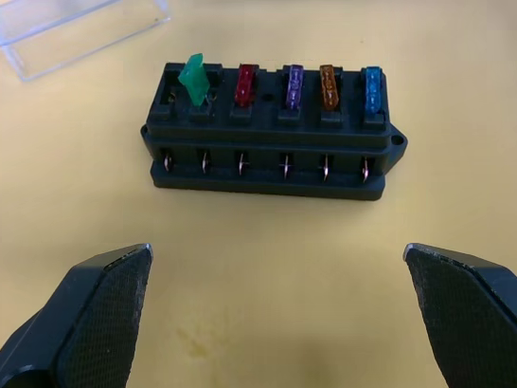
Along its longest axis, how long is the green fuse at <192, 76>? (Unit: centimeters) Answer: Somewhere around 1.9 centimeters.
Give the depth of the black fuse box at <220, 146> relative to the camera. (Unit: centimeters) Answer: Estimated at 14.4 centimeters.
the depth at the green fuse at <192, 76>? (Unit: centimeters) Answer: 14.1 centimeters, roughly.
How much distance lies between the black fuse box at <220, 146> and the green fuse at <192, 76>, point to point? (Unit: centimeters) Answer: It's about 2.8 centimeters.
